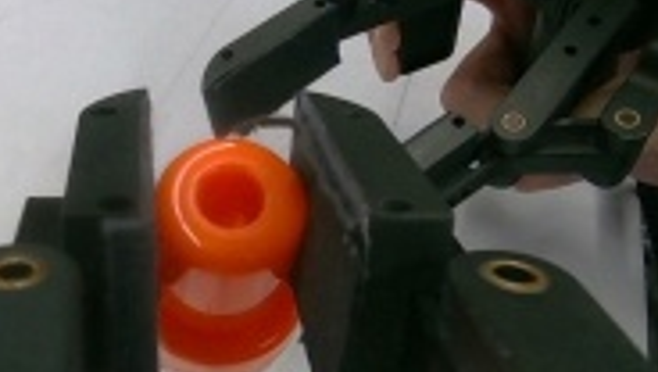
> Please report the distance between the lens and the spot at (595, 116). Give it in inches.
Depth: 7.8 in.
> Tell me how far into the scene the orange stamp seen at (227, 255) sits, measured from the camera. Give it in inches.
Approximately 3.8 in.
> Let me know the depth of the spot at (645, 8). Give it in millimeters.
I'd estimate 209 mm.
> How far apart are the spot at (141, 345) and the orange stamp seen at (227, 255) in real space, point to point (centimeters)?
Straight line: 2.0 cm.
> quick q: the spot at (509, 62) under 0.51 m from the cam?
yes
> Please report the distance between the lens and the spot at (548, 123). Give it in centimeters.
It's roughly 18.7 cm from the lens.
